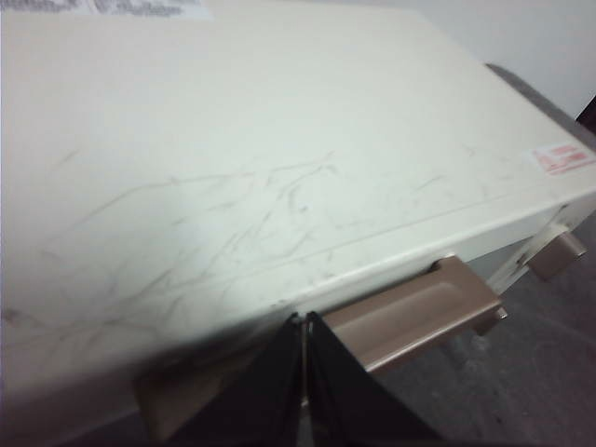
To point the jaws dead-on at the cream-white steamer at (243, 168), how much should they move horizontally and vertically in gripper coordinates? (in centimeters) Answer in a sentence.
The alignment correction needed for the cream-white steamer at (243, 168) in the tool frame is 2.5 centimeters to the left and 3.4 centimeters up.
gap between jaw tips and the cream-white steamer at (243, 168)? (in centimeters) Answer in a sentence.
From the end effector fingertips to the cream-white steamer at (243, 168) it is 6.9 centimeters.
